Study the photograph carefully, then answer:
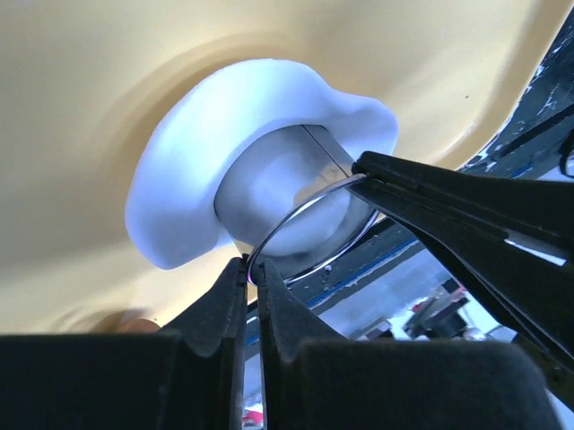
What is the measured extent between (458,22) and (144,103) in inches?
4.74

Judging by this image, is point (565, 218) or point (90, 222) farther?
point (90, 222)

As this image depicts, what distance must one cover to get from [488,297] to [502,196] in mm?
48

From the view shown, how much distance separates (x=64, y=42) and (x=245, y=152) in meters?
0.064

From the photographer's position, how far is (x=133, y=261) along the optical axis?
0.487 feet

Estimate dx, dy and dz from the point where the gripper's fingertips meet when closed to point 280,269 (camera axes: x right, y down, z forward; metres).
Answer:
(0.011, 0.002, 0.006)

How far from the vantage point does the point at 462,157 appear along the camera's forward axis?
23.8 centimetres

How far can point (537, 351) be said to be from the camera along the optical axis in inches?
4.98

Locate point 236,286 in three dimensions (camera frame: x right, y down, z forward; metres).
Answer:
(-0.014, 0.020, 0.108)

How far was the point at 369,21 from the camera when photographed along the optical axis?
0.122 meters

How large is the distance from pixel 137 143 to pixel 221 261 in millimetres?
95

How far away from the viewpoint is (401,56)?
0.145m

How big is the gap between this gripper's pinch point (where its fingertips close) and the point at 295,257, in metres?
0.021

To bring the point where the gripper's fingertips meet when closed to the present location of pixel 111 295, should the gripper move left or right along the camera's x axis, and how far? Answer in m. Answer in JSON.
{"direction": "left", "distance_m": 0.060}

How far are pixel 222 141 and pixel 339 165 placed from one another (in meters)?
0.041

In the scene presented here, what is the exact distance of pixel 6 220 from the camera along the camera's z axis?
3.94 inches

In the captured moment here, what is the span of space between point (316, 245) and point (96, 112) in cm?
10.0

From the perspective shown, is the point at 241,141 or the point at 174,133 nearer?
the point at 174,133

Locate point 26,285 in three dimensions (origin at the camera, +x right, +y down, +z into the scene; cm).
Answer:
(-8.8, 2.4, 12.4)

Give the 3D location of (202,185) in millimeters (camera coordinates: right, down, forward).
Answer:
(-28, -10, 125)

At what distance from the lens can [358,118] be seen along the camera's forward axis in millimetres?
143

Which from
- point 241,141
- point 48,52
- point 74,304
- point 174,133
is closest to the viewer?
point 48,52

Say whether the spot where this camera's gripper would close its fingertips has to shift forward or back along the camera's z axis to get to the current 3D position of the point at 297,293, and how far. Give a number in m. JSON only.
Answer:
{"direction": "forward", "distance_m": 0.178}

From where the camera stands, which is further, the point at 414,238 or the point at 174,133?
the point at 414,238

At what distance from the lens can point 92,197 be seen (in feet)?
0.366

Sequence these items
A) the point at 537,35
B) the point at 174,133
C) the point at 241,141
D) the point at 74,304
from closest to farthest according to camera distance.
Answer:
the point at 174,133 < the point at 241,141 < the point at 74,304 < the point at 537,35

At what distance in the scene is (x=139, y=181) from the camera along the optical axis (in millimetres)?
105
